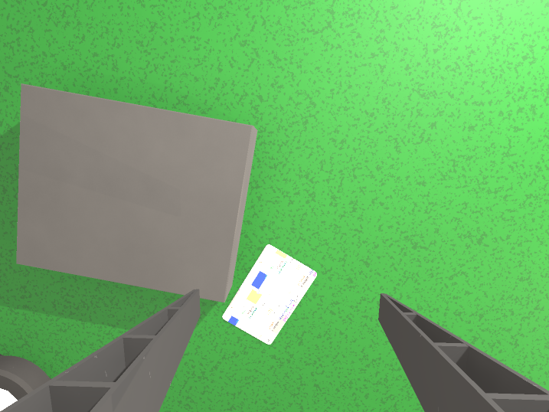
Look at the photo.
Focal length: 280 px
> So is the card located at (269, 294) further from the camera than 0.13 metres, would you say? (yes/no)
yes
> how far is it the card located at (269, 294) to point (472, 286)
0.183 metres
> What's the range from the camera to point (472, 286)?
0.248 metres
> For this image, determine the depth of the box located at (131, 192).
0.212 metres
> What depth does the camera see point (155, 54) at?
0.227 metres
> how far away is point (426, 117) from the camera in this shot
0.227 metres
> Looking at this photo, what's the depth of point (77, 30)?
0.227 metres
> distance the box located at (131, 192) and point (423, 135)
0.240 metres
